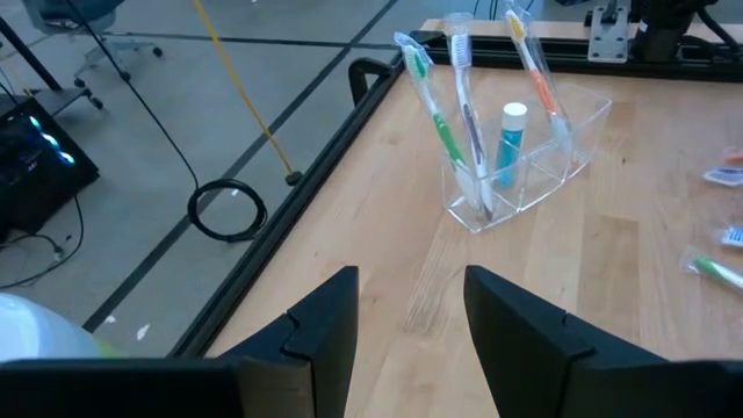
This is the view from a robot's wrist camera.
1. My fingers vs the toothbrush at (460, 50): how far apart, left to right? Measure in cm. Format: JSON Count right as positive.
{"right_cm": 6.4}
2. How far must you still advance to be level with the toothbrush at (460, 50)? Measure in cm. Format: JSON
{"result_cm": 26.3}
